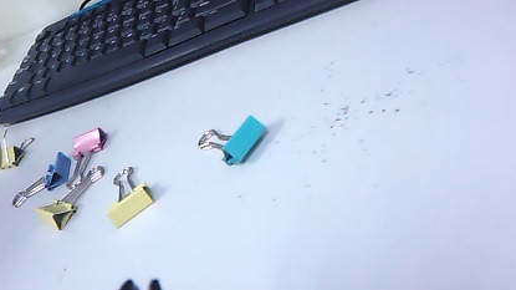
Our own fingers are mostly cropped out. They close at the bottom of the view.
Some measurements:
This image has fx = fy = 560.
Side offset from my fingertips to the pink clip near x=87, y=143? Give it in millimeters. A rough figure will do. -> left by 77 mm
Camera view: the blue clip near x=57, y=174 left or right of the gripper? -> left
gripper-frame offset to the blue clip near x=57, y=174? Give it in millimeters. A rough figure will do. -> left by 96 mm, then down by 192 mm, then forward by 238 mm
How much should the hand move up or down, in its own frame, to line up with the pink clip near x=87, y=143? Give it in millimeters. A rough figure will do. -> down by 179 mm
